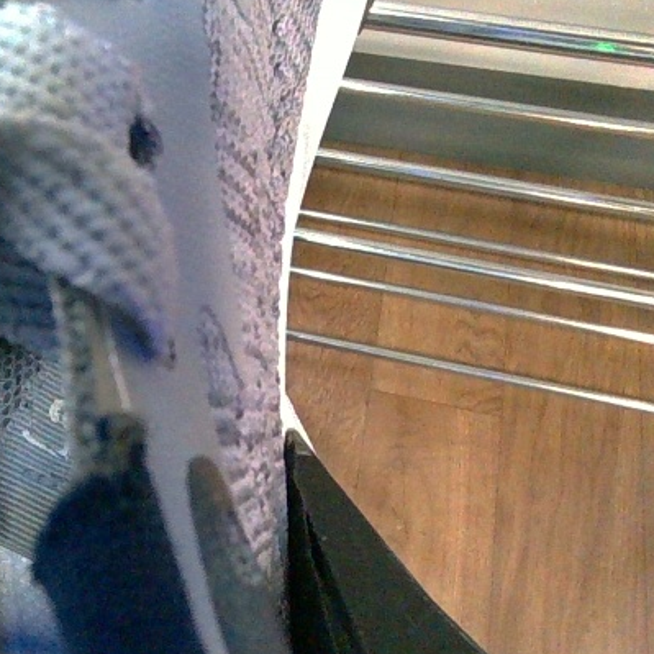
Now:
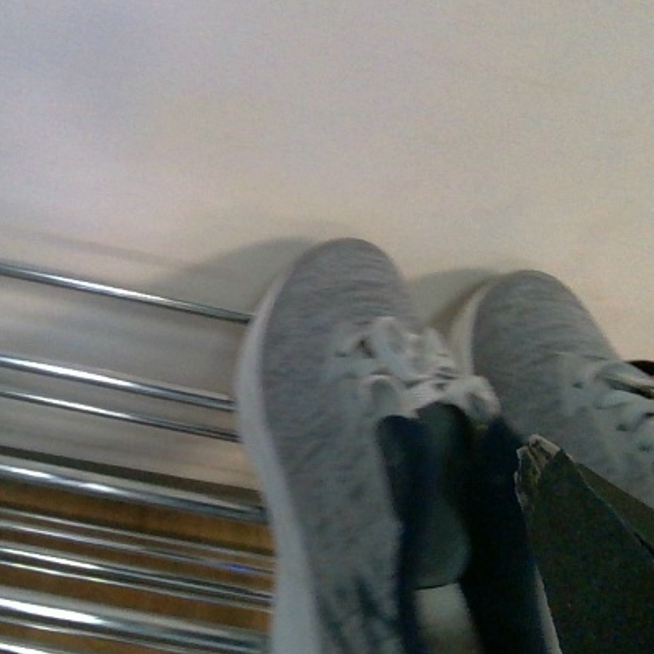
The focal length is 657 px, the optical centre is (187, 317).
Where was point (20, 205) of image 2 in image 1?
out of view
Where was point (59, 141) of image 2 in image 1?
out of view
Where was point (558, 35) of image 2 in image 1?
out of view
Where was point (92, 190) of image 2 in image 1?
out of view
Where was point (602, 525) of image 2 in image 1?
on the gripper
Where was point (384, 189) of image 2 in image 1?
out of view
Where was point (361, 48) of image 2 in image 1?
out of view
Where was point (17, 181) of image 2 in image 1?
out of view
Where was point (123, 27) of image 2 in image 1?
out of view
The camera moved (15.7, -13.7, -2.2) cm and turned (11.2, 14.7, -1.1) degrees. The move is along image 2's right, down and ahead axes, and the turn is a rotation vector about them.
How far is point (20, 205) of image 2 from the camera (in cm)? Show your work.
Match in image 1: out of view, so can't triangulate
Depth ≈ 36.2 cm
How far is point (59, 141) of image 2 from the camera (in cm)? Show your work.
Match in image 1: out of view, so can't triangulate
Depth ≈ 32.4 cm
